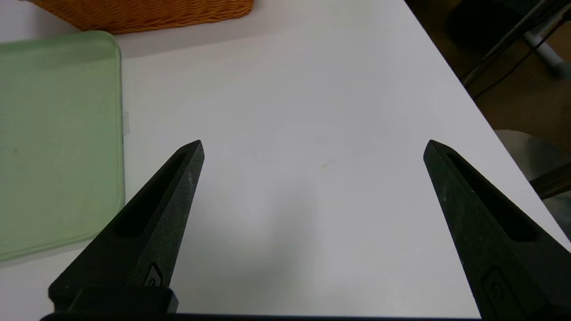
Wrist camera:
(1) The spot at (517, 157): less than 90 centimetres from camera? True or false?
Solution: false
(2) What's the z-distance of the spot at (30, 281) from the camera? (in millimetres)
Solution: Somewhere near 243 millimetres.
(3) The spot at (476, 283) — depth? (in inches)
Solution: It's roughly 3 inches from the lens.
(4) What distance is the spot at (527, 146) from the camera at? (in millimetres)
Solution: I'd estimate 1176 millimetres.
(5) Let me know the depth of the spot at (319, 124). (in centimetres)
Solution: The depth is 32 centimetres.
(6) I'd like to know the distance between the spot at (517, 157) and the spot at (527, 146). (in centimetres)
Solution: Straight line: 8 centimetres.
